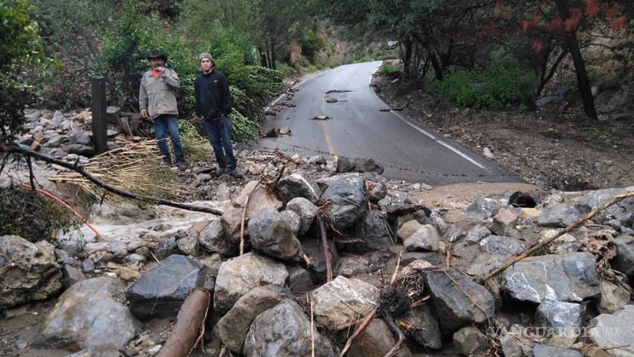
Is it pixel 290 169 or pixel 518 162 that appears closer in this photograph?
pixel 290 169

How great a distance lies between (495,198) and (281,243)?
4.25 metres

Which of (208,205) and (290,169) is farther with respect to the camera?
(290,169)

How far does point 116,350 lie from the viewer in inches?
138

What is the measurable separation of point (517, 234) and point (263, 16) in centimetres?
2314

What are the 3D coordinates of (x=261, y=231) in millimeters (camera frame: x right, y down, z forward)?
(-431, 410, 3910)

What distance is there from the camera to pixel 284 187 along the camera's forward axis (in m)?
4.83

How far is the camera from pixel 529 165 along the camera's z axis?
9.64 metres

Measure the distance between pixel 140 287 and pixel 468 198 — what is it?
5.11 meters

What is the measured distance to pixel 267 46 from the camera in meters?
27.6

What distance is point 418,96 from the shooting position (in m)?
19.8

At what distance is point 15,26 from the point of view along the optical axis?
14.0 ft

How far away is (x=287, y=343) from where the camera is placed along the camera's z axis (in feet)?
10.2

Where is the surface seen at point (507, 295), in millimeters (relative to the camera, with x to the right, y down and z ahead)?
(1468, 899, 3912)

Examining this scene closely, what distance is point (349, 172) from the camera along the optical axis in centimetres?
856

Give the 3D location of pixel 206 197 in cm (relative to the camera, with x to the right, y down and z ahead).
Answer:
(-155, 27, 710)

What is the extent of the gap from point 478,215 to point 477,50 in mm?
15447

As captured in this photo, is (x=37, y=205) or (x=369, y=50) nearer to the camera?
(x=37, y=205)

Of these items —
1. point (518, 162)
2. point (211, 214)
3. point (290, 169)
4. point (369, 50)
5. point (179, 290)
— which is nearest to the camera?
point (179, 290)

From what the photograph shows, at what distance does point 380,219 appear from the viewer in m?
4.82

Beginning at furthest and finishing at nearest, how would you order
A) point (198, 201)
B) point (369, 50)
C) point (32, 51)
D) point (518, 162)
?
point (369, 50) > point (518, 162) > point (198, 201) > point (32, 51)

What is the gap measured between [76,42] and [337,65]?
122 feet

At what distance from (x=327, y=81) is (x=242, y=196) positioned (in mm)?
25402
